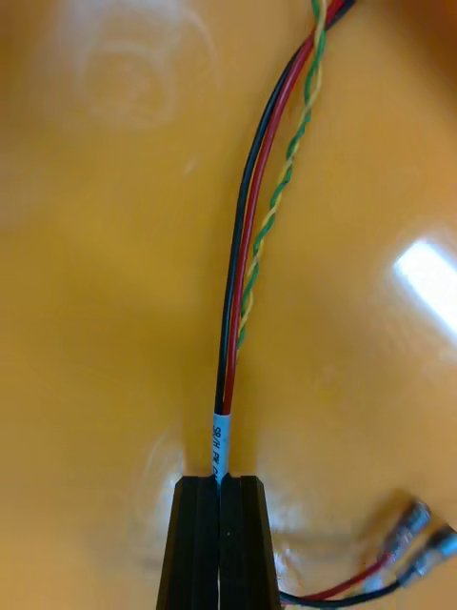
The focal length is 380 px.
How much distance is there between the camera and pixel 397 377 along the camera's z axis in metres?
0.102

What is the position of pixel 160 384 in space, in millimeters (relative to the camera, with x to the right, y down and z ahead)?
(-16, 22, 103)

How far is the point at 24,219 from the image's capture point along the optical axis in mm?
90

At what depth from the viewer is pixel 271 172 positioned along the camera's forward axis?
0.087 metres

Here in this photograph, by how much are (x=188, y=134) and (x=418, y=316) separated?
72 millimetres

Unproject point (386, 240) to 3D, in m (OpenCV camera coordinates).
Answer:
(0.040, -0.016, 0.091)

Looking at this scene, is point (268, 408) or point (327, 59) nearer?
point (327, 59)

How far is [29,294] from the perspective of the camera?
9.5 cm

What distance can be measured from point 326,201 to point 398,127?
22mm

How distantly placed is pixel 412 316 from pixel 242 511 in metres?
0.065

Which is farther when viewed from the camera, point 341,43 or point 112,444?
point 112,444

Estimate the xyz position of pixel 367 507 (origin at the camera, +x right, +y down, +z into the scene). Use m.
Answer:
(0.045, 0.063, 0.115)

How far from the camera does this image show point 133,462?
11.0 centimetres

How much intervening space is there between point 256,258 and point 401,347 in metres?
0.046

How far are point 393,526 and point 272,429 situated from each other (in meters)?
0.054

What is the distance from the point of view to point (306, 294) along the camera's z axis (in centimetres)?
9.5

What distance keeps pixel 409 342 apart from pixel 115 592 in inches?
4.96

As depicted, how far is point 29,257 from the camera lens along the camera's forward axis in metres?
0.092

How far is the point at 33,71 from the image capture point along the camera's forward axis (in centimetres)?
8.0

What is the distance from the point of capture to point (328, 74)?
80 mm

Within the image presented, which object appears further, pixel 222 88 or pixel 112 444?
pixel 112 444
